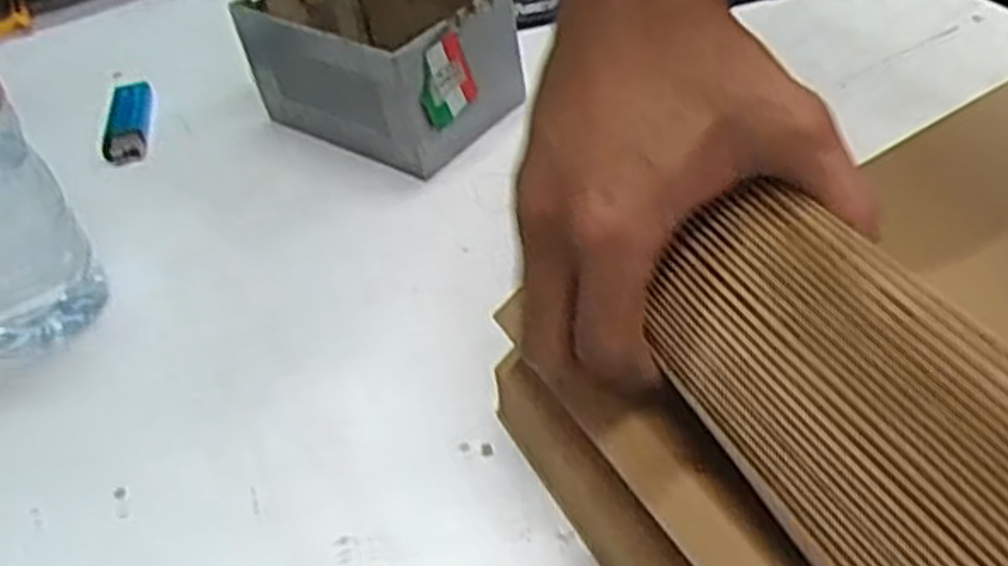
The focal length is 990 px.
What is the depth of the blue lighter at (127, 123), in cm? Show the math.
Edges: (132, 82), (120, 167)
Real span ≈ 5.5 cm
Span in the image = √((132 - 120)² + (167 - 82)²) = 86 px
Distance from the camera = focal length × real span / span in the image = 990 × 5.5 / 86 = 63.3 cm
